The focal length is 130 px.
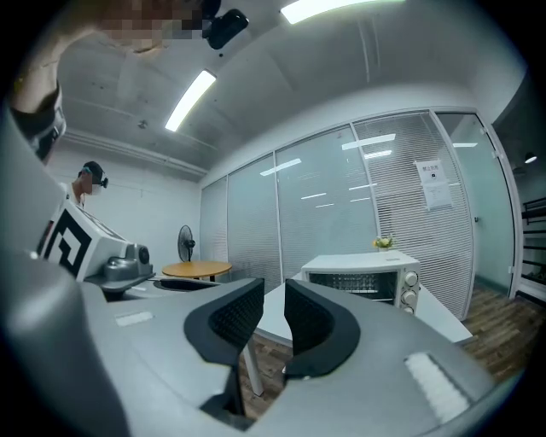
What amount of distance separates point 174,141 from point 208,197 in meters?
1.63

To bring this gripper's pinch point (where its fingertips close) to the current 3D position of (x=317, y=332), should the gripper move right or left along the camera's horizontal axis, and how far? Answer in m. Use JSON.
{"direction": "right", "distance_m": 0.033}

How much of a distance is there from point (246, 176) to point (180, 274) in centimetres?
171.3

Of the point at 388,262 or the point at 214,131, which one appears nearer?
the point at 388,262

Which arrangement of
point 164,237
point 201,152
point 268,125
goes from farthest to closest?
point 201,152, point 164,237, point 268,125

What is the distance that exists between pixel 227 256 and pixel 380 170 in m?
2.50

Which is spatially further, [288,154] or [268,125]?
[268,125]

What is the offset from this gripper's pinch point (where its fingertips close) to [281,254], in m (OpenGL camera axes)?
(0.084, -0.423, -1.471)

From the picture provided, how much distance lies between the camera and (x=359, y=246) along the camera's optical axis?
1.10 meters

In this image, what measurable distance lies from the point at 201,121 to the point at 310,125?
7.677ft

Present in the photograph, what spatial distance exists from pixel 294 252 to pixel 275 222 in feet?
1.47

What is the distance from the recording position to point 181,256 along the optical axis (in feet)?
7.57

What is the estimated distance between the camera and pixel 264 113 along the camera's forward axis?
6.607 ft

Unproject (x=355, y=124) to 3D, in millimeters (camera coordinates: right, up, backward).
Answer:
(940, 1086, -1169)

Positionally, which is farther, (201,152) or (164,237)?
(201,152)

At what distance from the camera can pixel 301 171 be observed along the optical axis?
153.0cm

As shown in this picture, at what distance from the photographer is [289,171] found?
1625 millimetres

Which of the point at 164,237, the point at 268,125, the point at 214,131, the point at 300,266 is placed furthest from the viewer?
the point at 214,131

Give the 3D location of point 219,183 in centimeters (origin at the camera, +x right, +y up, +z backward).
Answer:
(-115.8, 69.1, -253.5)

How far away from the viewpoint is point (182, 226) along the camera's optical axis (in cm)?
247.1

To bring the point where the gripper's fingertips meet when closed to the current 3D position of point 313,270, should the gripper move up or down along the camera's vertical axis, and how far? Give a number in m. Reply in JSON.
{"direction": "down", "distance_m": 0.148}

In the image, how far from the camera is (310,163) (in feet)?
4.82

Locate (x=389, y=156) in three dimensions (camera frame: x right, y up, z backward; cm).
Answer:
(115.4, 60.8, -97.3)

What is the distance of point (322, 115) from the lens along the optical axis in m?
1.42

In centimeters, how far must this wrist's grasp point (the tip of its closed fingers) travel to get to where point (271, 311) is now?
65.4

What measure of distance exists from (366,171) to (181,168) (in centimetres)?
336.1

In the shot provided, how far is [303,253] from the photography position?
142.5 cm
